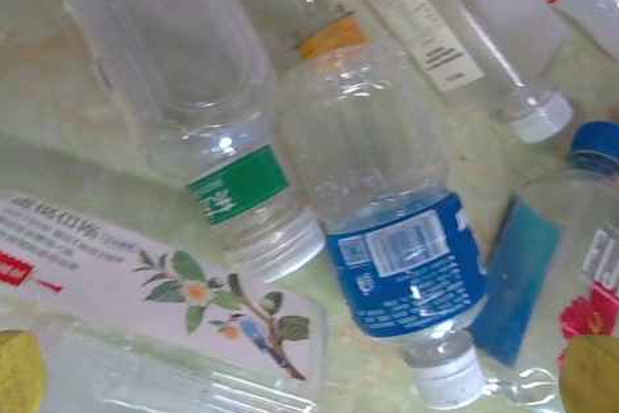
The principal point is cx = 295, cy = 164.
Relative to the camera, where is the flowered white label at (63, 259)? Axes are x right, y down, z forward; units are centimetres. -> (-7.4, 3.0, 16.5)
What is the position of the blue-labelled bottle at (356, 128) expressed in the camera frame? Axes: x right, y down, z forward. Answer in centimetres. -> (2.4, -1.5, 21.2)
